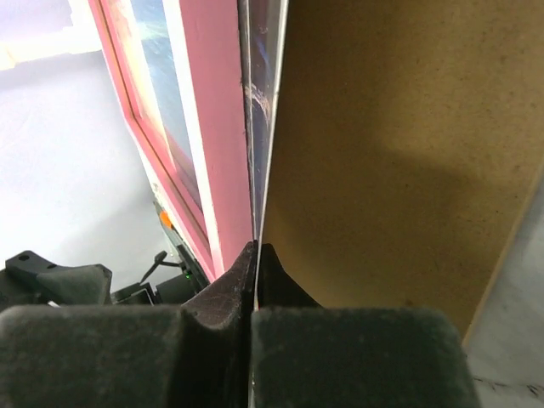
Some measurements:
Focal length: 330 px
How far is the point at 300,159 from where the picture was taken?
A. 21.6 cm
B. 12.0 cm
B
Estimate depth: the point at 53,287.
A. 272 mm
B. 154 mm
A
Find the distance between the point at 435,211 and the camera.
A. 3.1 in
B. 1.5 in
A
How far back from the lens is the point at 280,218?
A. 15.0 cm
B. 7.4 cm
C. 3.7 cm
A
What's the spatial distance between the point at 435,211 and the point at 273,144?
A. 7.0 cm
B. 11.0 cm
A
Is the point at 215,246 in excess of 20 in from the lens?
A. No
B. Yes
A
